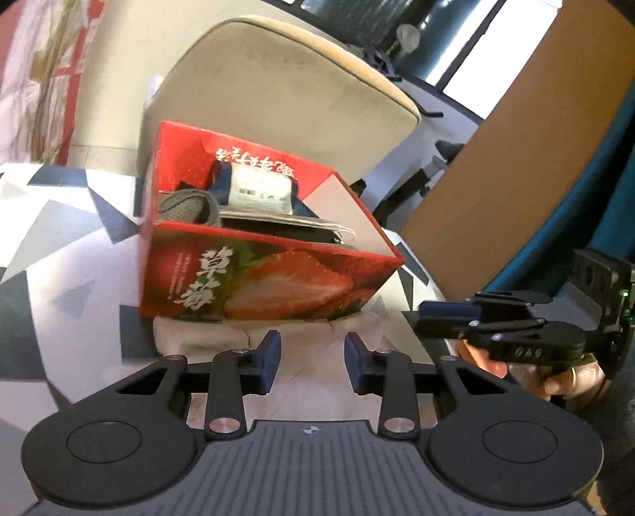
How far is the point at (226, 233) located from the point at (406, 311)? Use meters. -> 0.41
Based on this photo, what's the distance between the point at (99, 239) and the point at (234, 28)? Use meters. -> 0.31
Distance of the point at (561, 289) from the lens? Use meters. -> 0.49
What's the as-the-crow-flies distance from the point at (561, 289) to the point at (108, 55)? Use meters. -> 1.89
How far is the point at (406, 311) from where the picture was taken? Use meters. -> 0.54
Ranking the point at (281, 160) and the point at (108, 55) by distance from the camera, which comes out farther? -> point at (108, 55)
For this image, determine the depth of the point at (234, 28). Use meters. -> 0.26
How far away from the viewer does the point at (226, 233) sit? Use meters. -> 0.23
